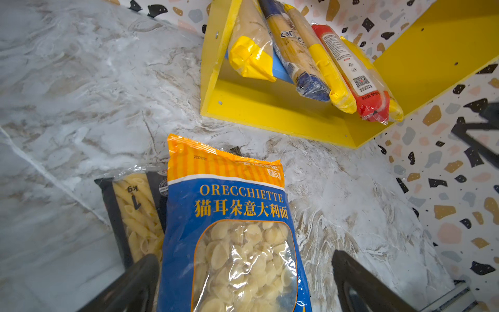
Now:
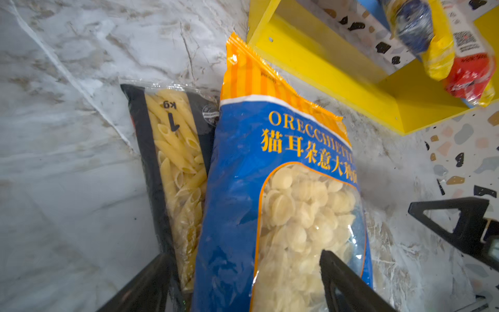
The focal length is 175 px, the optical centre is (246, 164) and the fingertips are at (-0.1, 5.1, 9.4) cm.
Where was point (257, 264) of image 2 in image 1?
[197, 304]
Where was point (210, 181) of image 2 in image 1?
[164, 245]
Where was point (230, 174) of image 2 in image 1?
[175, 239]
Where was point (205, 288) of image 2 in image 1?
out of view
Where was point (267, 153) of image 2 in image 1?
[199, 218]
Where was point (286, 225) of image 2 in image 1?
[225, 266]
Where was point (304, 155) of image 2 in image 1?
[229, 211]
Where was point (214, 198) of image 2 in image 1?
[165, 259]
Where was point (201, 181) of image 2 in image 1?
[161, 244]
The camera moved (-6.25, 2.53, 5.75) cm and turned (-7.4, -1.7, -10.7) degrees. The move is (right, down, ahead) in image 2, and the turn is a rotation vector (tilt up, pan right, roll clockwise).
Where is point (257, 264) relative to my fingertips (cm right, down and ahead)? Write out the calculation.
In image 1: (197, 304)
Lens distortion: small
Without the rotation = (197, 304) rotated by (7.4, 1.7, 10.7) degrees = (186, 260)
Disparity in x = 186 − 257 = -71 px
Pixels from centre = 186 − 246 = -60 px
Depth = (focal length × move right − pixels from centre × move ahead) ÷ disparity = (175 × (-6.25) − (-60) × 5.75) ÷ (-71) = (-1093.75 − (-345)) ÷ (-71) = -748.75 ÷ (-71) = 10.5 cm
Right of the camera ≈ 0.7 cm
Down from the camera ≈ 5.6 cm
From the fingertips = (right, down, depth) − fingertips = (0.7, 5.6, 10.5) − (-0.1, 5.1, 9.4) = (0.8, 0.5, 1.1) cm
If I closed now, would that point be between the fingertips? maybe
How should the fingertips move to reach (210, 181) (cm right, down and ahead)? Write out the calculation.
In image 1: (164, 245)
Lens distortion: small
Without the rotation = (164, 245) rotated by (7.4, 1.7, 10.7) degrees = (163, 203)
Disparity in x = 163 − 210 = -47 px
Pixels from centre = 163 − 246 = -83 px
Depth = (focal length × move right − pixels from centre × move ahead) ÷ disparity = (175 × (-6.25) − (-83) × 5.75) ÷ (-47) = (-1093.75 − (-477.25)) ÷ (-47) = -616.5 ÷ (-47) = 13.1 cm
Right of the camera = (x − centre x) × depth ÷ focal length = (210 − 246) × 13.1 ÷ 175 = -2.7 cm
Down from the camera = (y − centre y) × depth ÷ focal length = (181 − 164) × 13.1 ÷ 175 = 1.3 cm
From the fingertips = (right, down, depth) − fingertips = (-2.7, 1.3, 13.1) − (-0.1, 5.1, 9.4) = (-2.6, -3.8, 3.7) cm
If I closed now, would that point be between the fingertips? no
